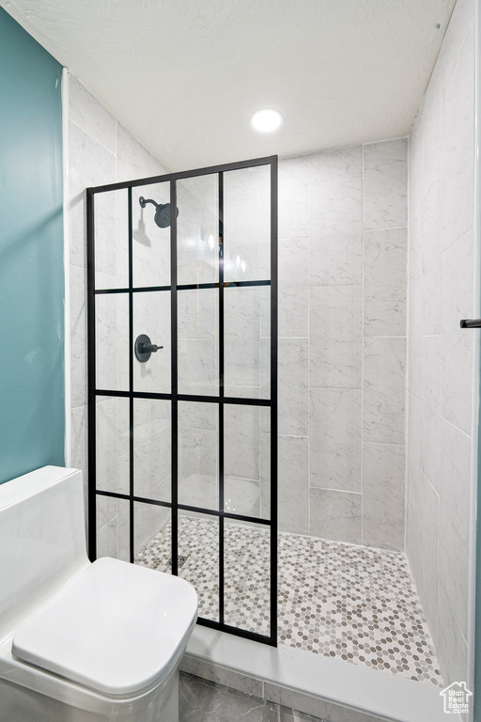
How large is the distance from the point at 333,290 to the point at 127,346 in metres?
1.23

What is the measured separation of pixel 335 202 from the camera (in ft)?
6.55

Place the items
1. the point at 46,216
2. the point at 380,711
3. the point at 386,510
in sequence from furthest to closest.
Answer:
the point at 386,510 → the point at 46,216 → the point at 380,711

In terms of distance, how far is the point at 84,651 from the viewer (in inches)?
33.9

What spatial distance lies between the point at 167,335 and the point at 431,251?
3.88ft

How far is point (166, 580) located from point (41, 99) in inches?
71.8

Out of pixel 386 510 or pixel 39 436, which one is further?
pixel 386 510

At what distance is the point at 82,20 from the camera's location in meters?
1.19

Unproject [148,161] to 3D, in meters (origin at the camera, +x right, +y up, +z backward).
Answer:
(-0.54, 1.19, -1.99)

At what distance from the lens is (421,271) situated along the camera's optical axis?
5.25 feet

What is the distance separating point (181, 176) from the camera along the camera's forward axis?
4.43ft

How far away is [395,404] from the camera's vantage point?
195 cm

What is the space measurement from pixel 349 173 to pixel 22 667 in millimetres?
2501

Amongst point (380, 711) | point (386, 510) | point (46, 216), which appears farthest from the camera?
point (386, 510)

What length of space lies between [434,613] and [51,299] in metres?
1.98

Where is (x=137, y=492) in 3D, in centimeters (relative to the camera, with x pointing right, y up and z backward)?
(-46, -59, -150)

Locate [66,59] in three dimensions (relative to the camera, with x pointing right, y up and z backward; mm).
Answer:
(-703, 1215, -1352)

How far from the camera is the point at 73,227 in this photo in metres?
1.44

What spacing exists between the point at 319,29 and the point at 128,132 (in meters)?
1.06

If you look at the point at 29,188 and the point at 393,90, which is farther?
the point at 393,90

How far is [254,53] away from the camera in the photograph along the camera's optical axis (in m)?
1.32

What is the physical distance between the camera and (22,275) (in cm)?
121

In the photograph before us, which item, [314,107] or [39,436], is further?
[314,107]
